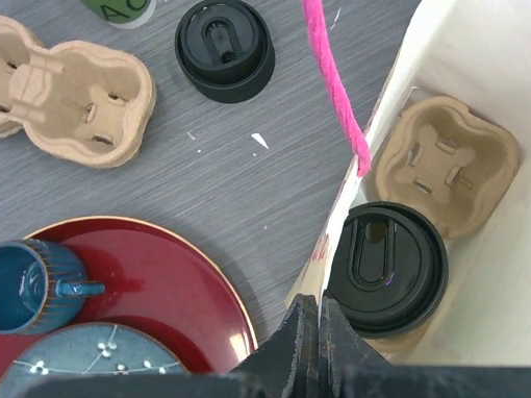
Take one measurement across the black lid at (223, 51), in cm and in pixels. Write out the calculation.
True span ~ 8.9 cm
Edge pixels: (176, 51), (273, 51)
Span in the image = 273 - 176 = 97 px
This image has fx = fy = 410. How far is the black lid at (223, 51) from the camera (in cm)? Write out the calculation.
Depth = focal length * true span / span in the image = 410 * 8.9 / 97 = 37.6 cm
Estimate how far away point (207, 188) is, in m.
0.404
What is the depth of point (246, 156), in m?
0.404
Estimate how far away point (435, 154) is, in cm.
33.5
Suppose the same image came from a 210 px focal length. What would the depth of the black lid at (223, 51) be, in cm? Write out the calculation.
Depth = focal length * true span / span in the image = 210 * 8.9 / 97 = 19.3 cm
